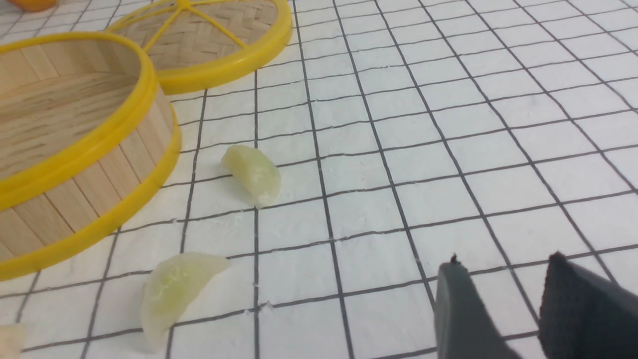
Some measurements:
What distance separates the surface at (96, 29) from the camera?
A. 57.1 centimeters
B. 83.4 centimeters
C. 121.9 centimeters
A
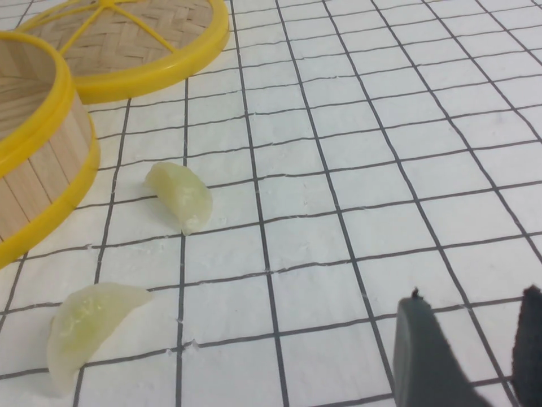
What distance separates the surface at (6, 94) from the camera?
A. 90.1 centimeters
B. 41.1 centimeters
B
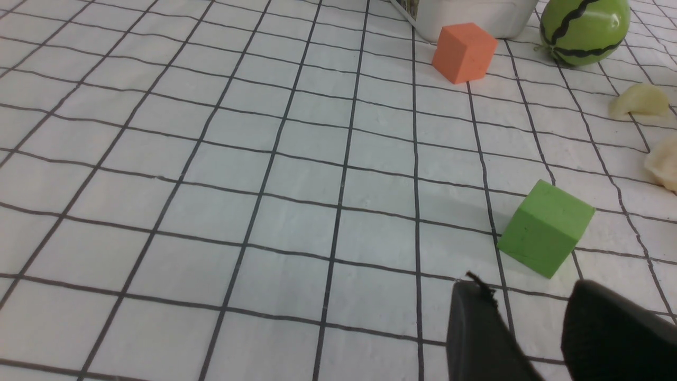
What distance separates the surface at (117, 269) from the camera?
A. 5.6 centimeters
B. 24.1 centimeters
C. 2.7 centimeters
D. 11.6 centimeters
B
